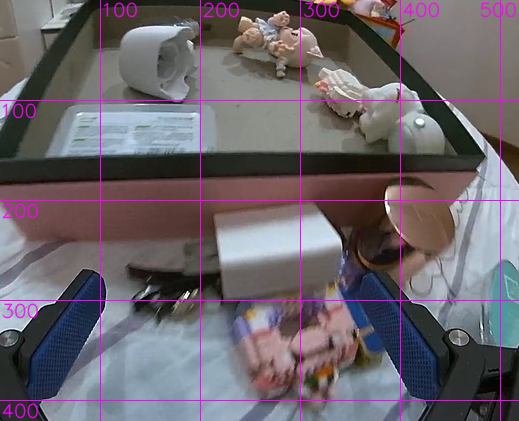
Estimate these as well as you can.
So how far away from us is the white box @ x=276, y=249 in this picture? That's 11.7cm.
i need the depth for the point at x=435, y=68 Somewhere near 131.5cm.
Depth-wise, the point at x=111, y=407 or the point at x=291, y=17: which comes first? It's the point at x=111, y=407.
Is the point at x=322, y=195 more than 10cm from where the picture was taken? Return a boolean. true
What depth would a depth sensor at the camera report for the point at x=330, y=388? Its depth is about 11.4cm.
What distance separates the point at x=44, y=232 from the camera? The camera is 12.8cm from the point at x=44, y=232.
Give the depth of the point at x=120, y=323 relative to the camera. The camera is 12.1cm from the point at x=120, y=323.
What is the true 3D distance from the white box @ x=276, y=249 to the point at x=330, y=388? My estimate is 6.6cm.
